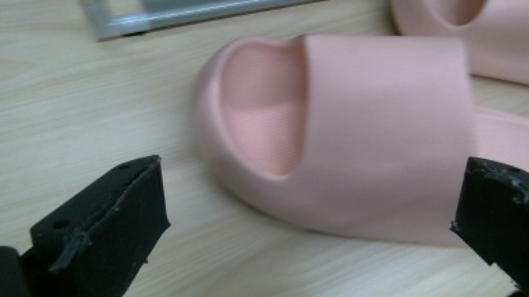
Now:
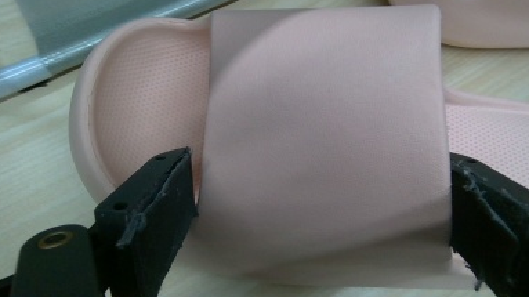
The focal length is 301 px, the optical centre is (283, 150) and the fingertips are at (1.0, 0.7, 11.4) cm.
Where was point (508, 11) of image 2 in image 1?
[483, 45]
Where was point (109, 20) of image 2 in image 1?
[197, 0]
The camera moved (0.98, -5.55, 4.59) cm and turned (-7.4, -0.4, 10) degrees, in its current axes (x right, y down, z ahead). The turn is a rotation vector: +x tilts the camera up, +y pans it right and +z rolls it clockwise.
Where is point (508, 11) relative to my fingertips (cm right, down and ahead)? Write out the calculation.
Same point in image 1: (483, 45)
Lens distortion: small
With the camera's turn undone = (483, 45) rotated by (7.4, 0.4, -10) degrees = (473, -38)
Shift in y = -38 − 11 = -49 px
Pixels from centre = -38 − 150 = -188 px
Depth = (focal length × move down − pixels from centre × move ahead) ÷ shift = (301 × (-5.55) − (-188) × 4.59) ÷ (-49) = (-1670.55 − (-862.92)) ÷ (-49) = -807.63 ÷ (-49) = 16.5 cm
Right of the camera ≈ 12.5 cm
Down from the camera ≈ -7.7 cm
From the fingertips = (right, down, depth) − fingertips = (12.5, -7.7, 16.5) − (1.0, 0.7, 11.4) = (11.5, -8.4, 5.1) cm
If I closed now, would that point be between the fingertips? no
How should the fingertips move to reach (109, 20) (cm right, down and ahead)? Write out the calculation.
Same point in image 1: (197, 0)
Lens distortion: small
With the camera's turn undone = (197, 0) rotated by (7.4, 0.4, -10) degrees = (163, -33)
Shift in x = 163 − 109 = 54 px
Pixels from centre = 163 − 283 = -120 px
Depth = (focal length × move right − pixels from centre × move ahead) ÷ shift = (301 × 0.98 − (-120) × 4.59) ÷ 54 = (294.98 − (-550.8)) ÷ 54 = 845.78 ÷ 54 = 15.7 cm
Right of the camera ≈ -9.2 cm
Down from the camera ≈ -6.9 cm
From the fingertips = (right, down, depth) − fingertips = (-9.2, -6.9, 15.7) − (1.0, 0.7, 11.4) = (-10.2, -7.6, 4.3) cm
If I closed now, would that point be between the fingertips? no
